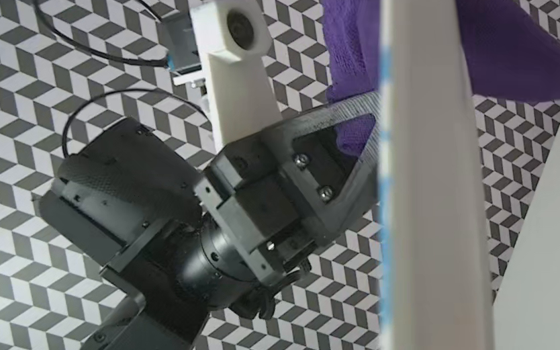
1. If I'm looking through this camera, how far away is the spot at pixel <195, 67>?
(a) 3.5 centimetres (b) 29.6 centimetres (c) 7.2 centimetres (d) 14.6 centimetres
(b) 29.6 centimetres
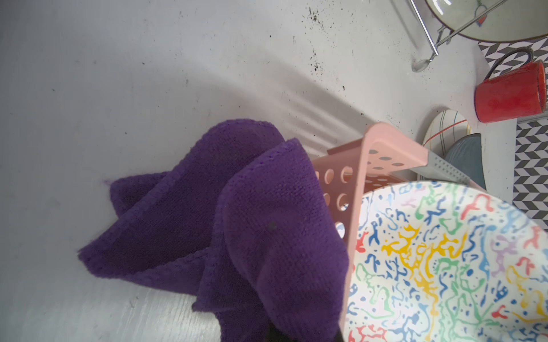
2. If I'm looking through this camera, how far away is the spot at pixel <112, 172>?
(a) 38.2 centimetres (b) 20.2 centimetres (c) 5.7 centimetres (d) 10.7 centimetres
(d) 10.7 centimetres
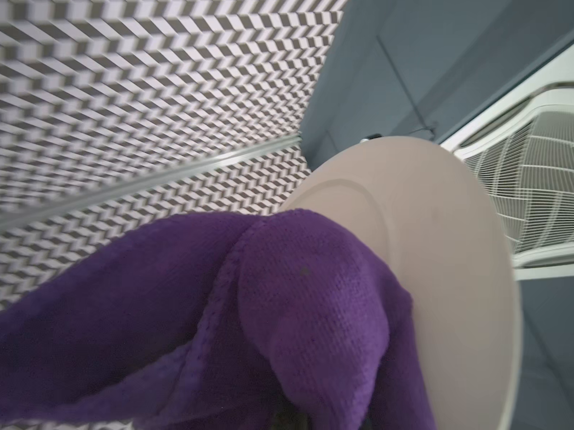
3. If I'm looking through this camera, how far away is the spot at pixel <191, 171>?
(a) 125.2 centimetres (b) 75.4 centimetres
(b) 75.4 centimetres
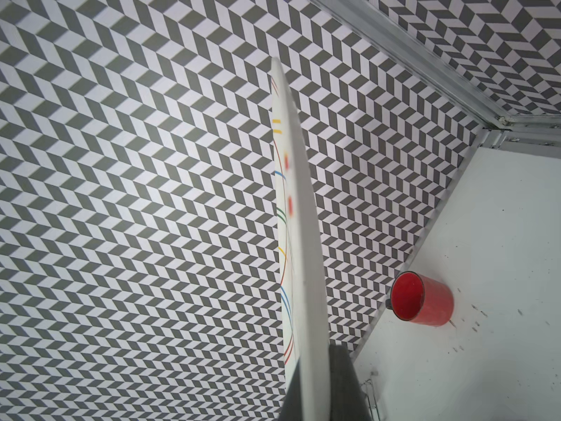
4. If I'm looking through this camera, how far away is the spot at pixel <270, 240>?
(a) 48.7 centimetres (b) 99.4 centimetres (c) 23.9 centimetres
(a) 48.7 centimetres
